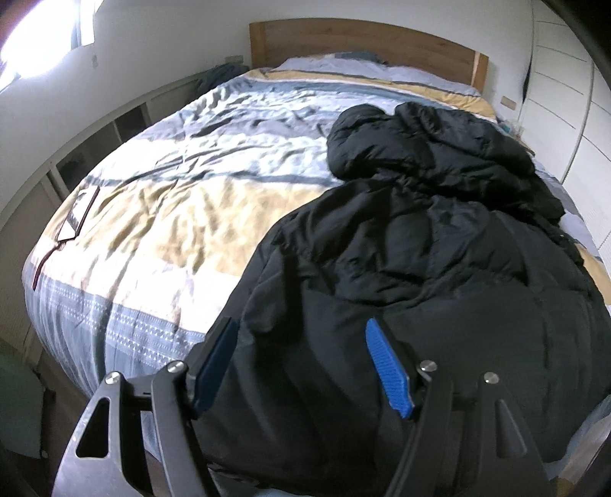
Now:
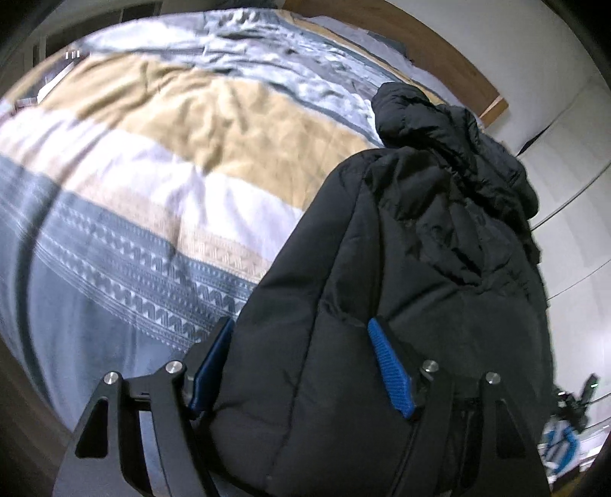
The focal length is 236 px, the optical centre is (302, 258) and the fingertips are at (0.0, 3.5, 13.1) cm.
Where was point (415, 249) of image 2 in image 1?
[332, 287]
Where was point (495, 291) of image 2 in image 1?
[441, 295]
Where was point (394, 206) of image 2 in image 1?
[309, 253]
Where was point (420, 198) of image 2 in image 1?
[336, 236]
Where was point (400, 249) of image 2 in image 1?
[315, 292]
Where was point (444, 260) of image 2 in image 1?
[356, 290]
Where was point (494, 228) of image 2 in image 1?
[459, 218]
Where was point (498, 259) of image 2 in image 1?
[448, 257]
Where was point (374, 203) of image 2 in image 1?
[284, 260]
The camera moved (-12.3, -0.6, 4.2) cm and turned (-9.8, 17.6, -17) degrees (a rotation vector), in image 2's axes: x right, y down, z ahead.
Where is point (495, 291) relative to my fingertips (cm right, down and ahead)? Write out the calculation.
Same point in image 1: (441, 295)
Lens distortion: too large to triangulate
Estimated depth ≈ 15.8 cm
Right of the camera ≈ 17.3 cm
Down from the camera ≈ 2.9 cm
From the fingertips = (right, down, depth) - fingertips = (17.3, 2.9, 15.8) - (0.0, 3.5, 13.1) = (17.3, -0.6, 2.7) cm
Is that point where the fingertips would close? no
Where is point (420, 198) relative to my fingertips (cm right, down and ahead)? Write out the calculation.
Same point in image 1: (336, 236)
Lens distortion: too large to triangulate
Estimated depth ≈ 17.2 cm
Right of the camera ≈ 9.7 cm
Down from the camera ≈ -5.0 cm
From the fingertips = (right, down, depth) - fingertips = (9.7, -5.0, 17.2) - (0.0, 3.5, 13.1) = (9.7, -8.5, 4.1) cm
Is that point where the fingertips would close? no
